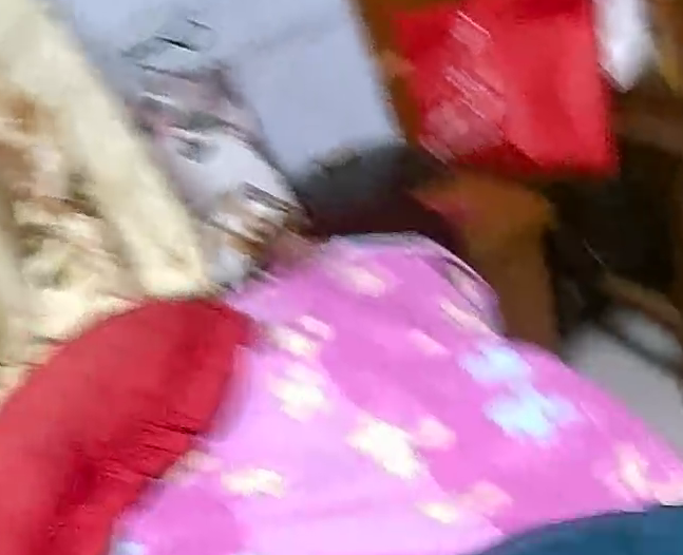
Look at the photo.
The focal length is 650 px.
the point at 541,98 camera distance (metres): 0.80
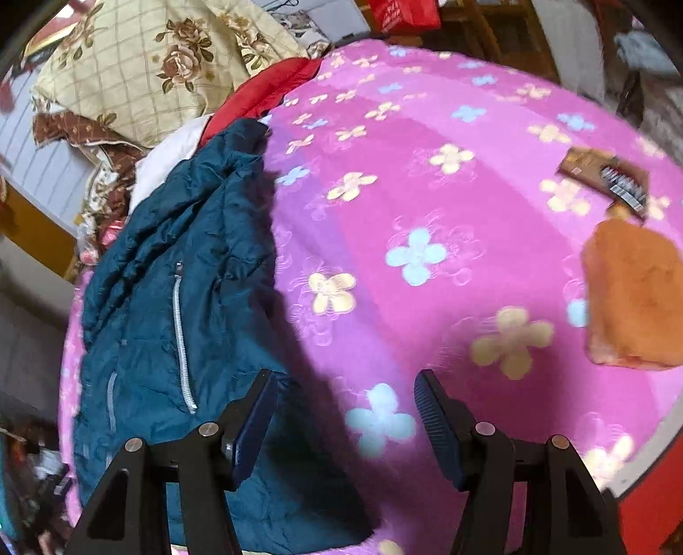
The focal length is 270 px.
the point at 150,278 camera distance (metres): 0.28
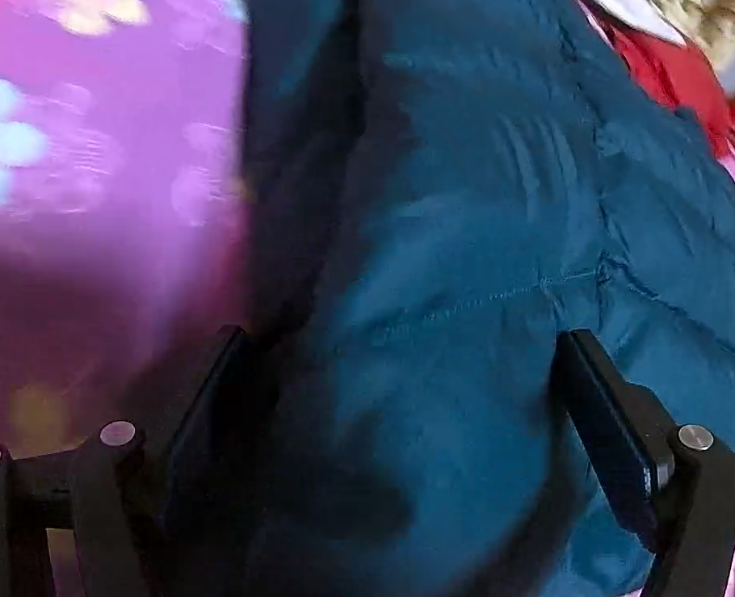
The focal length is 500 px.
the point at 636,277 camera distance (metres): 0.14
